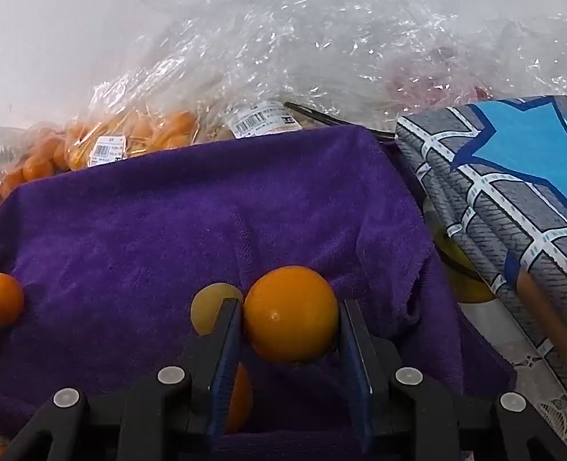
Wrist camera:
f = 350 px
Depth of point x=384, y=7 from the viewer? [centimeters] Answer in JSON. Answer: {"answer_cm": 28.2}
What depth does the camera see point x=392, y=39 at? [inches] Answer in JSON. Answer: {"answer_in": 11.4}
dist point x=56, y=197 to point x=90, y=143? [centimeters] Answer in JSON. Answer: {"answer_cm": 9.2}
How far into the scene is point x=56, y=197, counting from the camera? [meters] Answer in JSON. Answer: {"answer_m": 0.268}
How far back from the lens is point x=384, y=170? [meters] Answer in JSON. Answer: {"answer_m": 0.194}
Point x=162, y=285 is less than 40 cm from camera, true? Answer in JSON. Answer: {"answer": true}
